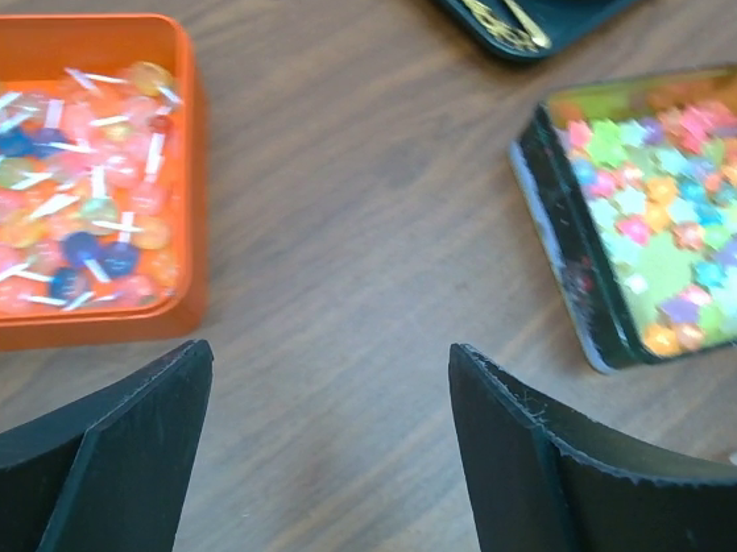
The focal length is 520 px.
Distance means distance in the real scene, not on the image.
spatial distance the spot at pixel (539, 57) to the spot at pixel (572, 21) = 7 cm
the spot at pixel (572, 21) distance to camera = 40 cm
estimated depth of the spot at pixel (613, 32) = 41 cm
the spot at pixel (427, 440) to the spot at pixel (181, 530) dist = 14 cm
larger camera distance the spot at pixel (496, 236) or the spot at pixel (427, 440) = The spot at pixel (496, 236)
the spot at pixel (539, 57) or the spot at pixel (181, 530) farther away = The spot at pixel (539, 57)
